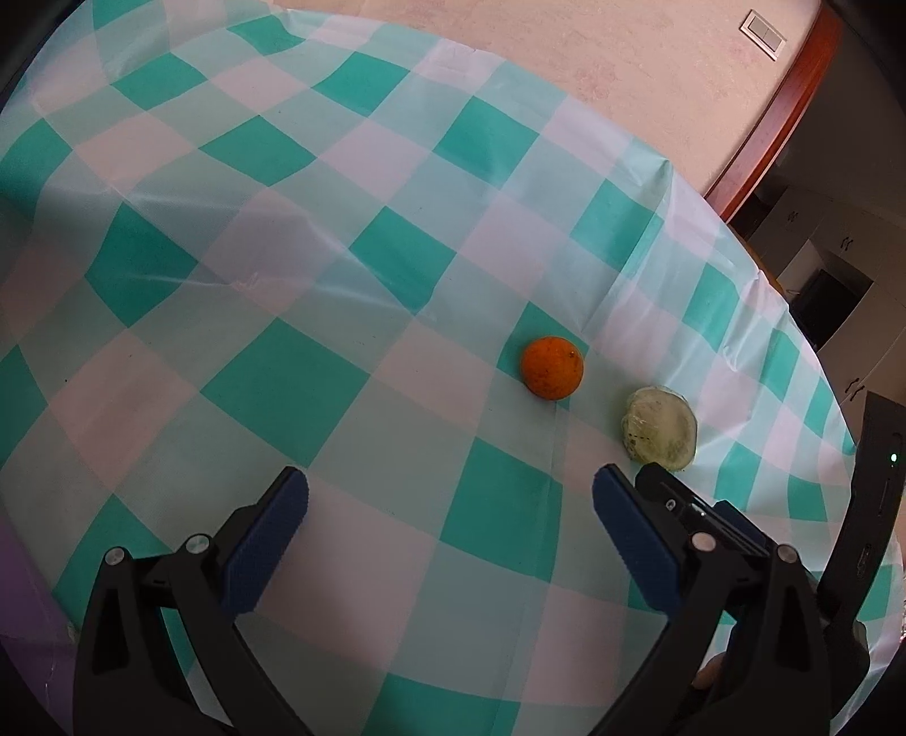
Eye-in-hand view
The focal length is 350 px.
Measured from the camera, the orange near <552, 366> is 18.9 centimetres away.
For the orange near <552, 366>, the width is 3.7 centimetres.
